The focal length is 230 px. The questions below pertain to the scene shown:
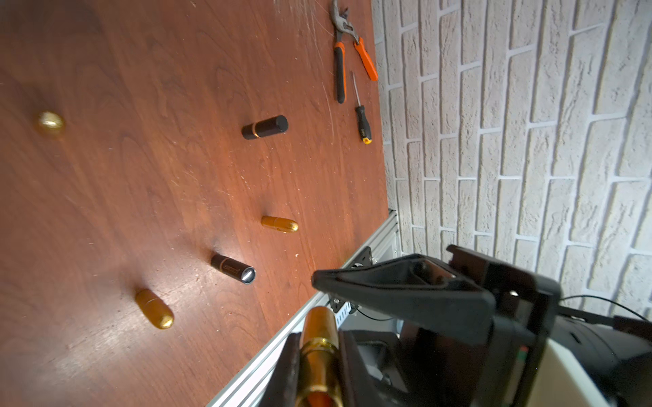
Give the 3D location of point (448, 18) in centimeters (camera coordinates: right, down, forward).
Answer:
(30.0, -42.2, 53.8)

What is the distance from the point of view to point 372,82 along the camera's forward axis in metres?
0.606

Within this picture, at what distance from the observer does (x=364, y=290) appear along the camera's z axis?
0.120 metres

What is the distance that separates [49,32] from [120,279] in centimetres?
21.7

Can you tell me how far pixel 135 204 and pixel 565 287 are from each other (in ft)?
2.978

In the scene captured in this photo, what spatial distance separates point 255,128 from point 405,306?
0.939 feet

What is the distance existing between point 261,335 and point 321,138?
36.2cm

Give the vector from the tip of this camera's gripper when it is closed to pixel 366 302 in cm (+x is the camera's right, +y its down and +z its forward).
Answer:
(2.3, -0.5, 2.3)

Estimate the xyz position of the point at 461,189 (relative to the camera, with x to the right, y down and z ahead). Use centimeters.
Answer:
(40.2, -5.2, 65.4)

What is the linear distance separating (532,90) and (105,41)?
0.727 metres

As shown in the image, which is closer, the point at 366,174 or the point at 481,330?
the point at 481,330

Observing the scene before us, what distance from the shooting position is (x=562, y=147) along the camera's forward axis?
1.626 feet

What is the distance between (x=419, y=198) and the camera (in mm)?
742

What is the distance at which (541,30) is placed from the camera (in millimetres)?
458

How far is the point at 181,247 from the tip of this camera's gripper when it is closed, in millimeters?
258

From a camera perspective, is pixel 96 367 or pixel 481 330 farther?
pixel 96 367

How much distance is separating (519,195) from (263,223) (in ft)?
2.062

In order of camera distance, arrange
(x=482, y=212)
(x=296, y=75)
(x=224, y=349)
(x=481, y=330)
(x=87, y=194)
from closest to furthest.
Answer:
1. (x=481, y=330)
2. (x=87, y=194)
3. (x=224, y=349)
4. (x=296, y=75)
5. (x=482, y=212)

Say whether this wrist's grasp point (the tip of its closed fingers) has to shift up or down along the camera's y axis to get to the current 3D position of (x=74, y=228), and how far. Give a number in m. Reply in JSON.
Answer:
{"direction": "up", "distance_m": 0.034}

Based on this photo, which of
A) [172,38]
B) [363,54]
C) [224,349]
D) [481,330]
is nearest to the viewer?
[481,330]

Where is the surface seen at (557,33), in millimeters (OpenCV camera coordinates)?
(461, -322, 447)

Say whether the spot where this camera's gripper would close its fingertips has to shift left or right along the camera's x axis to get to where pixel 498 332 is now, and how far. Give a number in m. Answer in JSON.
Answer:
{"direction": "right", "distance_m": 0.084}

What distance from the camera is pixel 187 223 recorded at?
0.948 ft

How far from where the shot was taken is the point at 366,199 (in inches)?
24.98

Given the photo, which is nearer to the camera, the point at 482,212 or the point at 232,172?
the point at 232,172

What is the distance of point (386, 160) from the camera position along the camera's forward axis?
2.496 feet

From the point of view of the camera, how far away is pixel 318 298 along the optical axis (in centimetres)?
50.4
